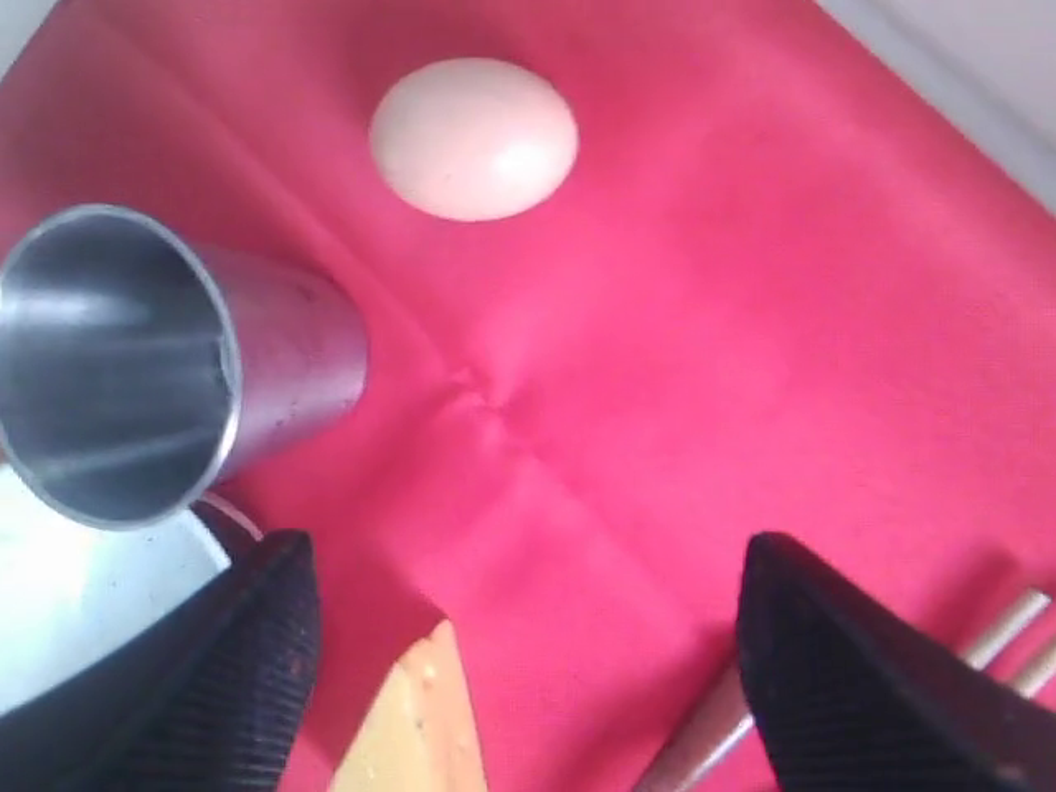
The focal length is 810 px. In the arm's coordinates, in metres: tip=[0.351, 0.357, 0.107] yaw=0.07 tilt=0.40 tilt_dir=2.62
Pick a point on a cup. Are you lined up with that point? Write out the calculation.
Cup: at (167, 358)
Spot straight below the gripper: (662, 431)
Error right in the picture ≈ -0.155 m
Error up in the picture ≈ 0.014 m
Picture right, in the arm's axes = (cos(yaw), sin(yaw)) = (cos(0.07), sin(0.07)) = (0.998, 0.070)
Picture up, in the arm's axes = (-sin(yaw), cos(yaw)) = (-0.070, 0.998)
Move = error right × picture right + error up × picture up = -0.155 × (0.998, 0.070) + 0.014 × (-0.070, 0.998) = (-0.156, 0.003) m
Goal = tip + move = (0.351, 0.357) + (-0.156, 0.003) = (0.195, 0.360) m
Distance to move = √((-0.156)² + 0.003²) = 0.156 m
Lined up (within 0.02 m)? 0.156 ≥ 0.02, so no
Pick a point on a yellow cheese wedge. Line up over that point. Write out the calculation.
Yellow cheese wedge: at (416, 743)
Spot straight below the gripper: (662, 431)
Error right in the picture ≈ -0.060 m
Error up in the picture ≈ -0.087 m
Picture right, in the arm's axes = (cos(yaw), sin(yaw)) = (cos(0.07), sin(0.07)) = (0.998, 0.070)
Picture up, in the arm's axes = (-sin(yaw), cos(yaw)) = (-0.070, 0.998)
Move = error right × picture right + error up × picture up = -0.060 × (0.998, 0.070) + (-0.087) × (-0.070, 0.998) = (-0.054, -0.091) m
Goal = tip + move = (0.351, 0.357) + (-0.054, -0.091) = (0.297, 0.266) m
Distance to move = √((-0.054)² + (-0.091)²) = 0.106 m
Lined up before the move (within 0.02 m)? 0.106 ≥ 0.02, so no
